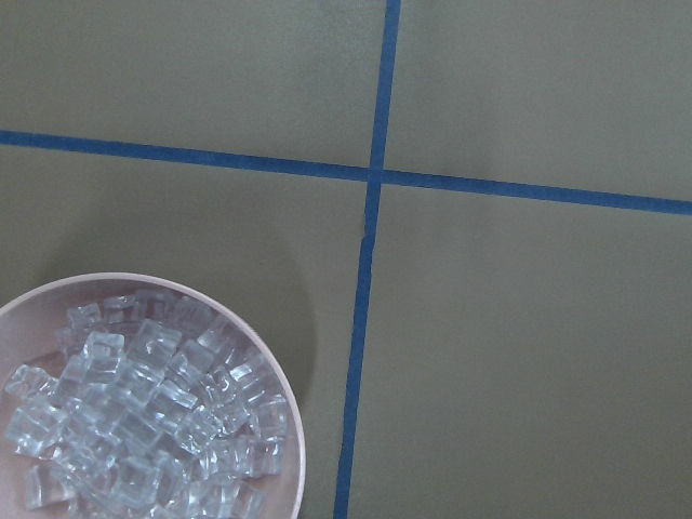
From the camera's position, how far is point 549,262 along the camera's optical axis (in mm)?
367

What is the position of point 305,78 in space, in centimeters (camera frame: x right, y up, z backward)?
(-3.0, 12.9, -35.8)

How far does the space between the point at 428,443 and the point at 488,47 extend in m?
0.293

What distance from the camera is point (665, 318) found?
37.1 cm

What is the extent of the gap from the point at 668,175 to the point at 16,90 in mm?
475

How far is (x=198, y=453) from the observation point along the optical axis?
0.311 meters

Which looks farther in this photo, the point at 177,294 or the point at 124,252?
the point at 124,252

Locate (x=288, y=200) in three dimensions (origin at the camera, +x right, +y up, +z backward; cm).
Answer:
(-4.3, 4.1, -36.0)

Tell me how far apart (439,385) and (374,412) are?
5.2 centimetres

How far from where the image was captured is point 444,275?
36.5 cm

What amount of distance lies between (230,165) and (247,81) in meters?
0.061

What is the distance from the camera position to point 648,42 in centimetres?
36.5

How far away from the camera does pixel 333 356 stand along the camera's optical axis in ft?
1.194

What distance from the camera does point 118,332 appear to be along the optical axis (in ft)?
1.020

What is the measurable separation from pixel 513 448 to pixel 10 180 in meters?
0.412

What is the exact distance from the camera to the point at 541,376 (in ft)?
1.211

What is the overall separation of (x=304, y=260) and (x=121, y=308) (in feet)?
0.407

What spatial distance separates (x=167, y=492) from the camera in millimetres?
309

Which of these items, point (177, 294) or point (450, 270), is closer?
point (177, 294)

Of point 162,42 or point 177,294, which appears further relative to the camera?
point 162,42

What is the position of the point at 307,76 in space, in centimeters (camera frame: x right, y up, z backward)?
(-2.8, 13.0, -35.8)
